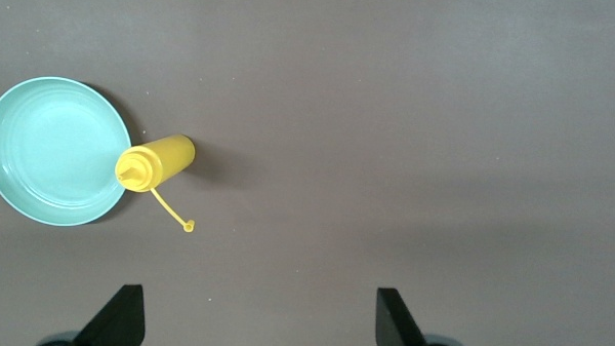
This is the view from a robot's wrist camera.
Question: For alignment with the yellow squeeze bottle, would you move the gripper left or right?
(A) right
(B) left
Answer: B

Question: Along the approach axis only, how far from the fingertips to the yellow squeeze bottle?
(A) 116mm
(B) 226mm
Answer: B

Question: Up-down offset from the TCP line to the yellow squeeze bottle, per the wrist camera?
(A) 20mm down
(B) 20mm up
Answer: B

